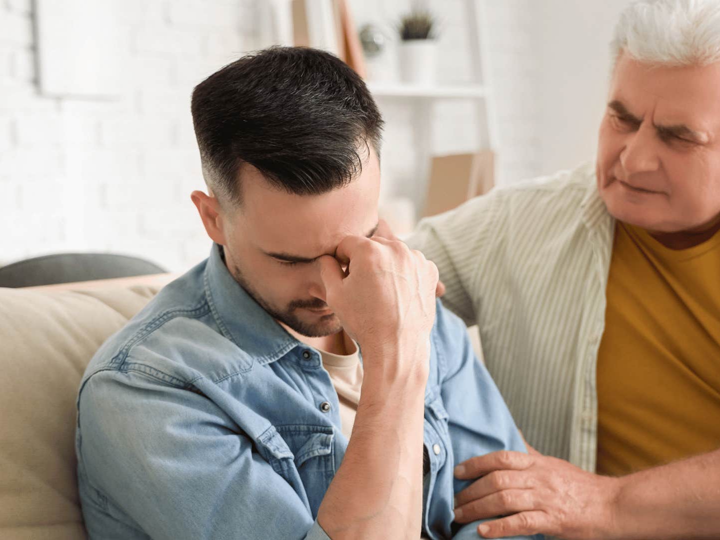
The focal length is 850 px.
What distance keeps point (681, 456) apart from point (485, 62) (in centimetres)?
208

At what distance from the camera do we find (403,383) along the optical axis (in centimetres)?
100

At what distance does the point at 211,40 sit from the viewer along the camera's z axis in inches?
109

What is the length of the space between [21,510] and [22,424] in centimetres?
11

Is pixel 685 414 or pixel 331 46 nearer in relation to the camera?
pixel 685 414

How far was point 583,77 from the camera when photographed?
3.58 m

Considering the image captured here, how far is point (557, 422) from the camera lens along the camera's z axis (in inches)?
62.6

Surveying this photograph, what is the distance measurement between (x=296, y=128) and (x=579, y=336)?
769mm

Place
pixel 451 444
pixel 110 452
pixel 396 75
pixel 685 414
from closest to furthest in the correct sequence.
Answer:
pixel 110 452
pixel 451 444
pixel 685 414
pixel 396 75

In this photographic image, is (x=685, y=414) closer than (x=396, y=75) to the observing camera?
Yes

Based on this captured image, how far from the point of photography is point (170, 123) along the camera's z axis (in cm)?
270

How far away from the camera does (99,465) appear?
100 cm

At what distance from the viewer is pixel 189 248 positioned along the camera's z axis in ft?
9.15

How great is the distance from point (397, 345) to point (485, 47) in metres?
2.52

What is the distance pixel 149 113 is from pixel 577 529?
6.26ft

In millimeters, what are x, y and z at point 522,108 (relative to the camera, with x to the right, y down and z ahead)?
(719, -713, 3712)

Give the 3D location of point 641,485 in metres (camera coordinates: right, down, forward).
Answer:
(0.45, 0.34, 1.32)

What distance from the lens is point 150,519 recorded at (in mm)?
953

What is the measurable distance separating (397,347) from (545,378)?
2.17 ft

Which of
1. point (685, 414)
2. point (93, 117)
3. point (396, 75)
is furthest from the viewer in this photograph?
point (396, 75)

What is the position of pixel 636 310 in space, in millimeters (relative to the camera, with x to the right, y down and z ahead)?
(515, 75, 1553)

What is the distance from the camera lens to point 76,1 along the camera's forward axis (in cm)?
244
